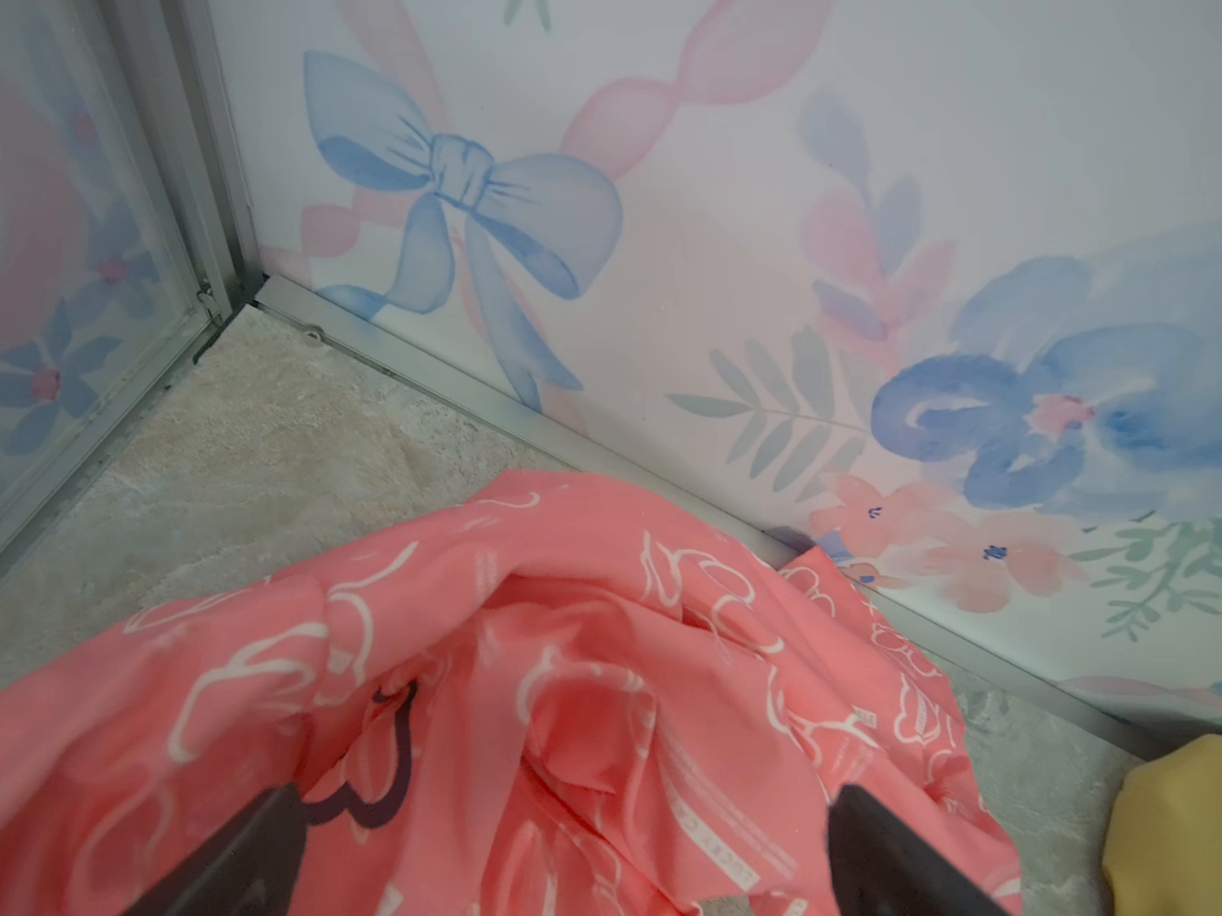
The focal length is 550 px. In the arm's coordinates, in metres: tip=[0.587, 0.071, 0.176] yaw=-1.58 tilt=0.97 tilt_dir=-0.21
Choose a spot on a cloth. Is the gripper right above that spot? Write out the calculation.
Cloth: at (524, 806)
Where the gripper would land: (509, 815)
Offset right in the picture ≈ 0.016 m
Offset up in the picture ≈ 0.002 m
Picture right, in the arm's axes = (cos(yaw), sin(yaw)) = (cos(-1.58), sin(-1.58)) = (-0.009, -1.000)
Picture up, in the arm's axes = (-sin(yaw), cos(yaw)) = (1.000, -0.009)
Move = offset right * picture right + offset up * picture up = 0.016 * (-0.009, -1.000) + 0.002 * (1.000, -0.009) = (0.002, -0.016) m
Goal = tip + move = (0.587, 0.071) + (0.002, -0.016) = (0.589, 0.055) m
Length of the move = sqrt(0.002^2 + (-0.016)^2) = 0.016 m
Lined up (within 0.02 m)? 0.016 < 0.02, so yes
